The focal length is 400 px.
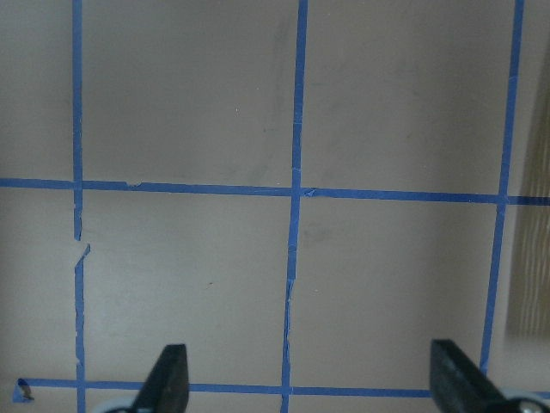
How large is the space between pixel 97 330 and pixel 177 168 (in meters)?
0.21

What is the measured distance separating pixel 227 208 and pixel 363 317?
0.672ft

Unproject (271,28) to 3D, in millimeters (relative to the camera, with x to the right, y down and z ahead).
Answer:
(-5, -192, 433)

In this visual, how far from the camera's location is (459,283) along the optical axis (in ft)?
1.54

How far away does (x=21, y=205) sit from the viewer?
17.78 inches

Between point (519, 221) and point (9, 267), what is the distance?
1.945 ft

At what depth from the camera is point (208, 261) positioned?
1.515 feet

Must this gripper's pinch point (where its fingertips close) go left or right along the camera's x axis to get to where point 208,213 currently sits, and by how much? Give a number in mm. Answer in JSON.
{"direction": "left", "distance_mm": 90}

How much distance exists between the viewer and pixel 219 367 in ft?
1.56

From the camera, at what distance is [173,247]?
46.0cm

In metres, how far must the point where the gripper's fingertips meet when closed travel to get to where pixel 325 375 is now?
0.35

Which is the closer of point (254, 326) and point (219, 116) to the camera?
point (219, 116)

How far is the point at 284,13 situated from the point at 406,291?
341 mm

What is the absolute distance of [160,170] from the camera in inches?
17.68

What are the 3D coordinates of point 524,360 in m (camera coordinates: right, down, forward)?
(0.300, 0.187, 0.481)

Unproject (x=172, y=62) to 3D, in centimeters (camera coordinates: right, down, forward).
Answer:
(-11.4, -15.7, 43.6)

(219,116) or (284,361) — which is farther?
(284,361)

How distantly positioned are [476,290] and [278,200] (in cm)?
25.6

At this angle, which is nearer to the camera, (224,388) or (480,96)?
(480,96)

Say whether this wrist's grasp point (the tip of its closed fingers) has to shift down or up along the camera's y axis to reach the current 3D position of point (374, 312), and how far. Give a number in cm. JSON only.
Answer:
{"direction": "down", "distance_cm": 6.8}

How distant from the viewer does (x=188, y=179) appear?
0.45 meters

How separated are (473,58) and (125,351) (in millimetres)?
520

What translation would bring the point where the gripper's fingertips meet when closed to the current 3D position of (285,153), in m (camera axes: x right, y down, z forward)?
(-0.002, -0.117, 0.289)

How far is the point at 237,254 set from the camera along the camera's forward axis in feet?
1.51

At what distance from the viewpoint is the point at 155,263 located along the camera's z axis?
46.1 cm
